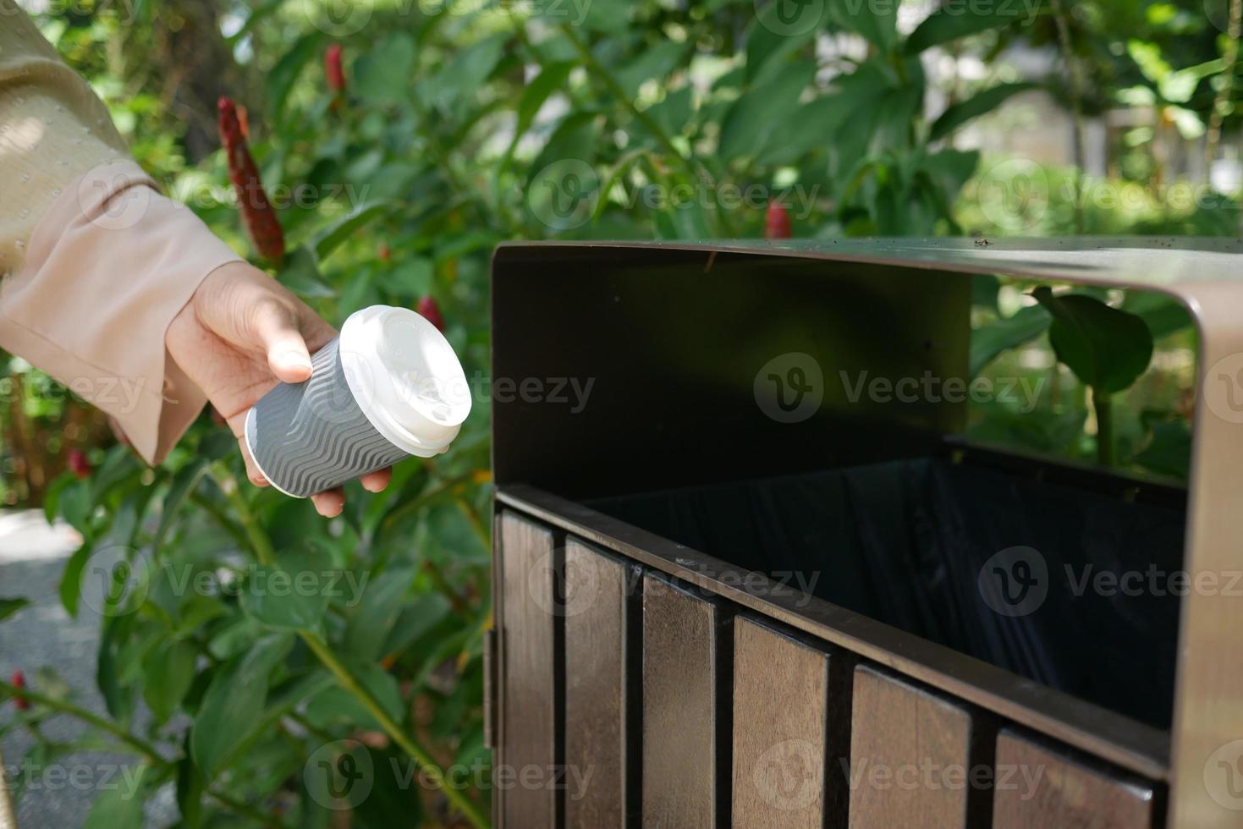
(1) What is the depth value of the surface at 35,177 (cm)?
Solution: 99.8cm.
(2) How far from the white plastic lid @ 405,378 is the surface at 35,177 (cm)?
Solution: 29.5cm.
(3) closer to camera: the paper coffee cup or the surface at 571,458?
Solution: The paper coffee cup.
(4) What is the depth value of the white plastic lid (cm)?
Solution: 86.6cm.
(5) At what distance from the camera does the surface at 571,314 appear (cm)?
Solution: 103.4cm.
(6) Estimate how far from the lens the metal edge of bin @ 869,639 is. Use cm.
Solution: 78.0cm.
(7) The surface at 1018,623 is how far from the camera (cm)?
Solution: 115.4cm.
